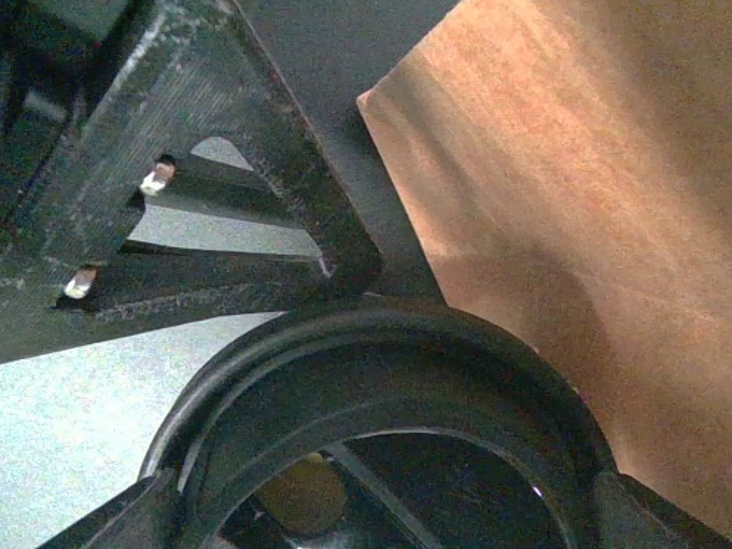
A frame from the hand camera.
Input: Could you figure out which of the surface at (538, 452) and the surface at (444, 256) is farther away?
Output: The surface at (444, 256).
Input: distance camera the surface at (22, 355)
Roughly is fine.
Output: 9 cm.
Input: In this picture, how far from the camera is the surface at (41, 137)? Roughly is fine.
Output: 7 cm.
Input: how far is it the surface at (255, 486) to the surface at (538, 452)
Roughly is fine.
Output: 4 cm.
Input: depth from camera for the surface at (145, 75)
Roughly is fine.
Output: 7 cm.
